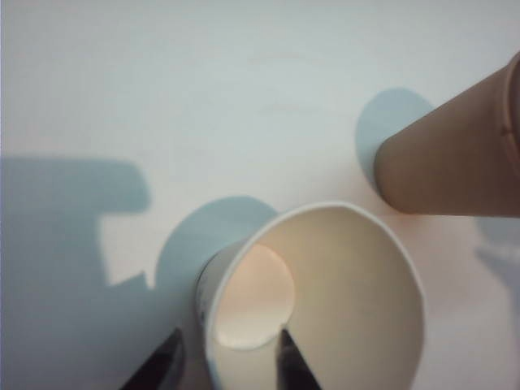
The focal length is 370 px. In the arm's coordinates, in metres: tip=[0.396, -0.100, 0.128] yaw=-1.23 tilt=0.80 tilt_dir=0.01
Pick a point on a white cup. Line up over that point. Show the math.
White cup: at (323, 274)
Going straight down, the gripper lands at: (186, 315)
Error right in the picture ≈ 0.056 m
Error up in the picture ≈ 0.020 m
Picture right, in the arm's axes = (cos(yaw), sin(yaw)) = (cos(-1.23), sin(-1.23)) = (0.334, -0.942)
Picture up, in the arm's axes = (-sin(yaw), cos(yaw)) = (0.942, 0.334)
Move = error right · picture right + error up · picture up = 0.056 · (0.334, -0.942) + 0.020 · (0.942, 0.334) = (0.038, -0.046) m
New position = tip + move = (0.396, -0.100) + (0.038, -0.046) = (0.434, -0.146) m
Length of the move = √(0.038² + (-0.046)²) = 0.060 m
Already lined up (within 0.02 m)? 0.060 ≥ 0.02, so no
